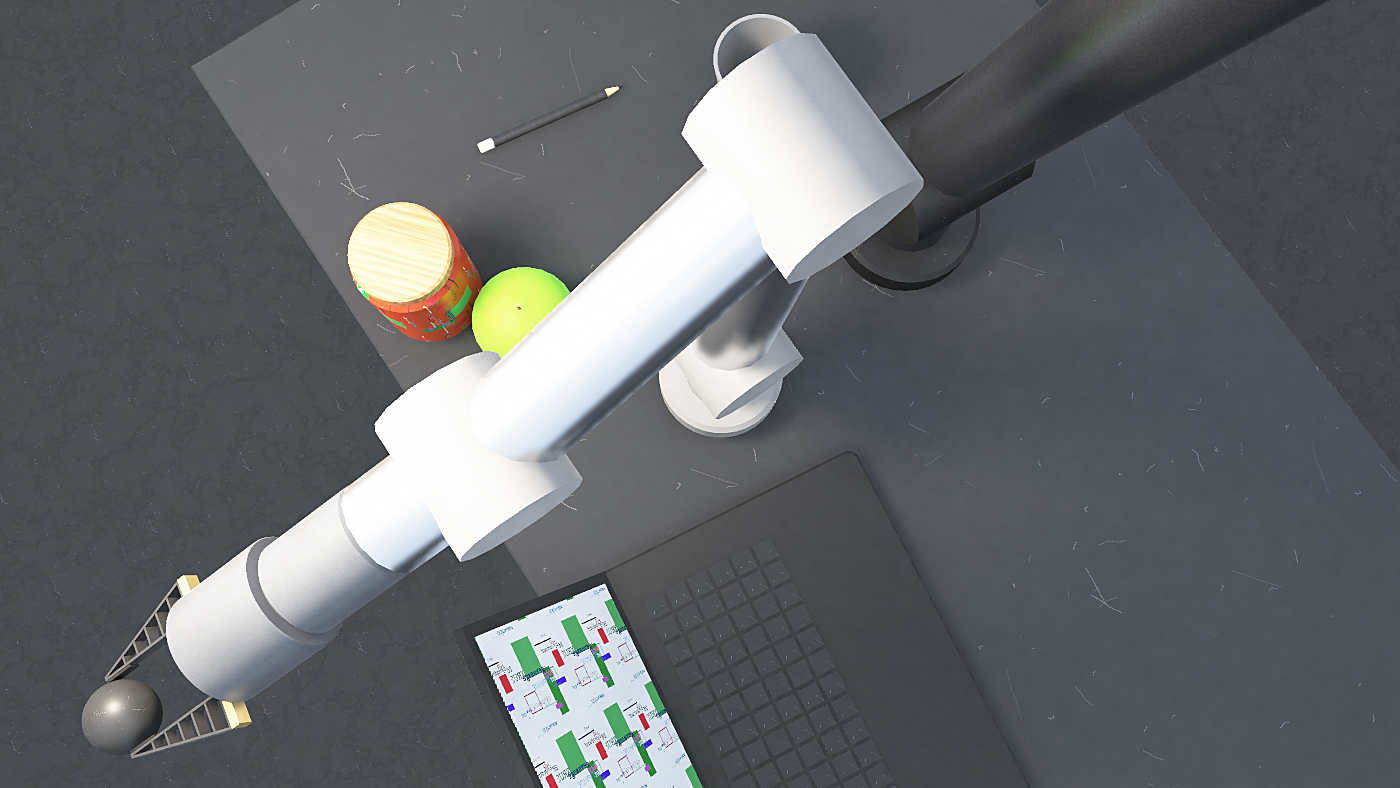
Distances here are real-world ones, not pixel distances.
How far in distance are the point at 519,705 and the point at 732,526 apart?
250mm

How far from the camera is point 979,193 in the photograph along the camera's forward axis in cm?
86.1

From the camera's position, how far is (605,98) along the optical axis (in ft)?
3.45

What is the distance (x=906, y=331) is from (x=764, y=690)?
1.014ft

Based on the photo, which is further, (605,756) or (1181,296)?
(1181,296)

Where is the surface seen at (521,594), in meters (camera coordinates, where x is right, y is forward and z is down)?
(-0.266, 1.875, 0.298)

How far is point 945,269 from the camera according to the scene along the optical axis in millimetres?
1003

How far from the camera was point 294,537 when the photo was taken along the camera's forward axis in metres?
0.66

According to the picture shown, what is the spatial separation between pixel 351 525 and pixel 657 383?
40.8cm

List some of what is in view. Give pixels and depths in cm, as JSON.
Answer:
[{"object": "pen", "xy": [546, 119], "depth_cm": 104.5}, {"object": "ball", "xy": [121, 716], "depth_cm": 71.2}]

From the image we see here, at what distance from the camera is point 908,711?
96.8 cm

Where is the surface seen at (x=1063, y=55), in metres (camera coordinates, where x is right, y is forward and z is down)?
(0.169, 0.586, -0.157)

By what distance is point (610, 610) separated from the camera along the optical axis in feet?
3.15

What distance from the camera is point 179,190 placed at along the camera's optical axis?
196.8cm

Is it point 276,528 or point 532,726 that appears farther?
point 276,528

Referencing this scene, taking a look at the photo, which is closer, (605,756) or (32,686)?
(605,756)

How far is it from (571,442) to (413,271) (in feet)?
1.07

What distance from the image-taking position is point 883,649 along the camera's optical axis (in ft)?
3.20
